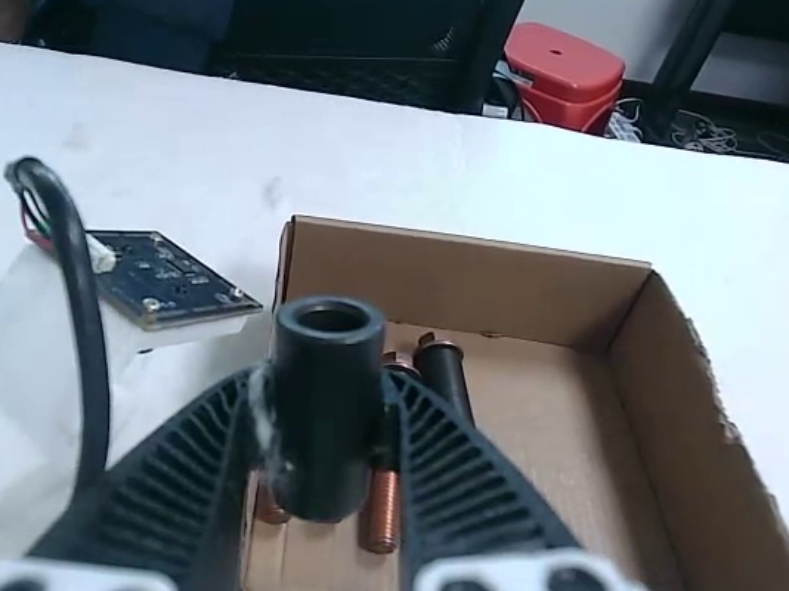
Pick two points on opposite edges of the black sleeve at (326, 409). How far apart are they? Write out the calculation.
Physical size: about 2.4 cm
Edges: (251, 409), (384, 409)
Size in pixels = 384 - 251 = 133 px
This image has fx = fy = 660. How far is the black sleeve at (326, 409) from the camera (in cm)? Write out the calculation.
Distance from the camera = focal length * physical size / size in pixels = 660 * 2.4 / 133 = 11.9 cm
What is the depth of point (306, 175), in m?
0.39
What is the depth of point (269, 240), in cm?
33.8
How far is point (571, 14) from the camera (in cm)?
197.5
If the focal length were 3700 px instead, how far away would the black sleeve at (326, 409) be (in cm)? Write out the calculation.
Distance from the camera = focal length * physical size / size in pixels = 3700 * 2.4 / 133 = 66.8 cm
